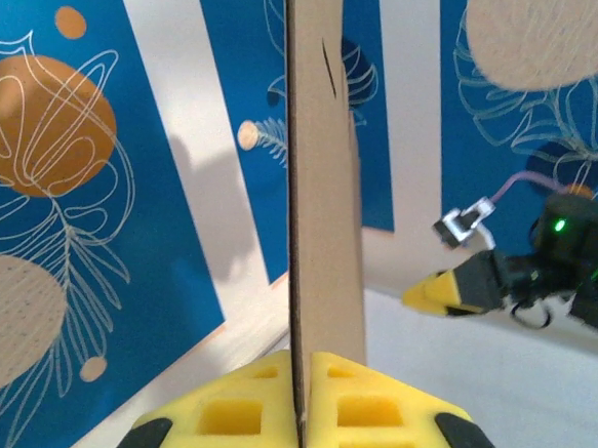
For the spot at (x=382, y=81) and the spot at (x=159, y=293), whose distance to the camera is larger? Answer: spot at (x=382, y=81)
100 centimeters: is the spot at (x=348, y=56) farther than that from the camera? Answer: No.
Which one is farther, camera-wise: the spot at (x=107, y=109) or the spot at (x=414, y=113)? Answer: spot at (x=414, y=113)
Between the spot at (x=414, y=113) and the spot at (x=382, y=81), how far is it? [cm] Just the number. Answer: 9.1
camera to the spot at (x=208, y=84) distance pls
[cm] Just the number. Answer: 63.9
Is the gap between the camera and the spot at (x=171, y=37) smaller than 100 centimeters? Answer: Yes.
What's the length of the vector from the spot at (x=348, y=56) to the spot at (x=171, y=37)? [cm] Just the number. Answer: 37.5
